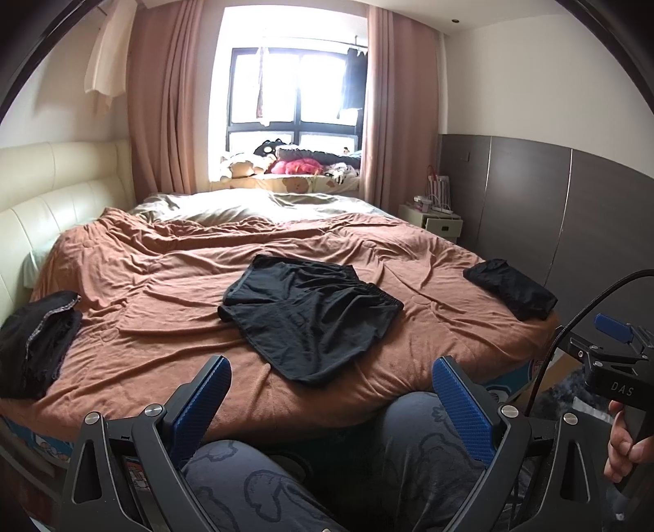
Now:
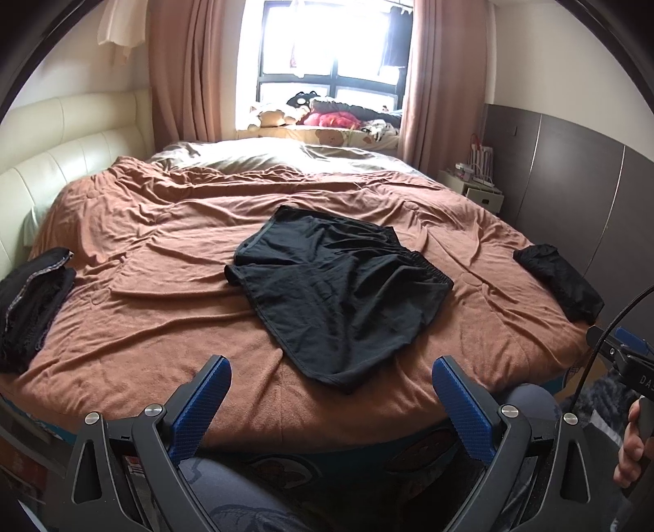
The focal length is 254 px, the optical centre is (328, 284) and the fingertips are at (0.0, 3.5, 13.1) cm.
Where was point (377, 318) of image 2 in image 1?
[340, 336]
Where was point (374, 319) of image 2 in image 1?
[337, 337]
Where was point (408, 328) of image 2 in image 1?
[364, 341]
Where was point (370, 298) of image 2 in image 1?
[333, 322]
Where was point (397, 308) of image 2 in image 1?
[355, 328]
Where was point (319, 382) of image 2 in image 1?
[299, 382]
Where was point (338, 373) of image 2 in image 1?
[312, 374]
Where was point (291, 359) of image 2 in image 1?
[277, 369]
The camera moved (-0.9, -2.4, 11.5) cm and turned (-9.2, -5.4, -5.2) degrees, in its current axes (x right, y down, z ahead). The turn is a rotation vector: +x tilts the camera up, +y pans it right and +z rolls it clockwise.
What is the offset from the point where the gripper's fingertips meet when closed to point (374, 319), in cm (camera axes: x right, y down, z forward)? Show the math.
In image 1: (337, 337)
Lens distortion: small
Corrected for the turn = (337, 337) rotated by (9.2, 5.4, 5.2) degrees = (358, 297)
Parallax in y = 297 - 319 = -22 px
Pixels from centre = 297 - 284 = 13 px
Depth = (focal length · move down - pixels from centre · move ahead) / parallax = (254 · (-2.4) - 13 · 11.5) / (-22) = (-609.6 - 149.5) / (-22) = -759.1 / (-22) = 34.5 cm
Right of the camera ≈ 6.4 cm
Down from the camera ≈ 4.9 cm
From the fingertips = (right, down, depth) - fingertips = (6.4, 4.9, 34.5) - (0.0, 3.5, 13.1) = (6.4, 1.4, 21.4) cm
Between the fingers? no
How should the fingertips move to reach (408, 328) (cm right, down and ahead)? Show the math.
In image 1: (364, 341)
Lens distortion: too large to triangulate
Depth by eye ≈ 33.4 cm
Right of the camera ≈ 11.0 cm
Down from the camera ≈ 6.1 cm
From the fingertips = (right, down, depth) - fingertips = (11.0, 6.1, 33.4) - (0.0, 3.5, 13.1) = (11.0, 2.6, 20.3) cm
Between the fingers? no
